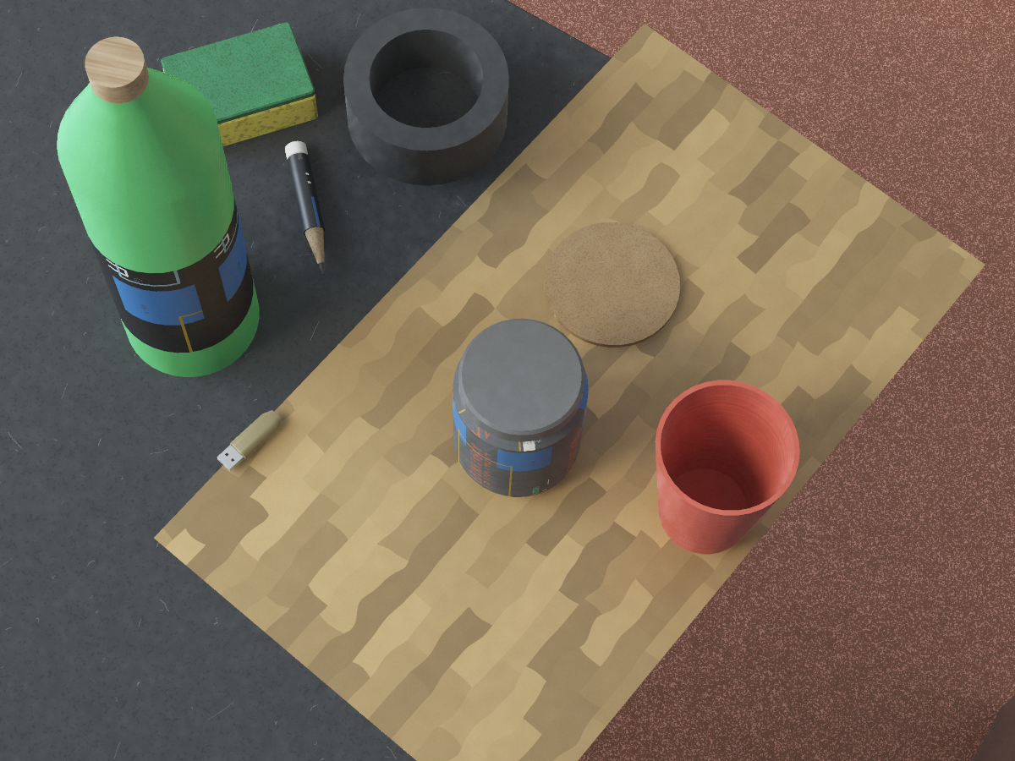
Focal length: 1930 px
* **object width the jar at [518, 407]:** 7.9 cm.
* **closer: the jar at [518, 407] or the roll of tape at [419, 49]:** The jar.
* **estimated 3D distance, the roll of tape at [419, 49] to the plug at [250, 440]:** 30.0 cm.
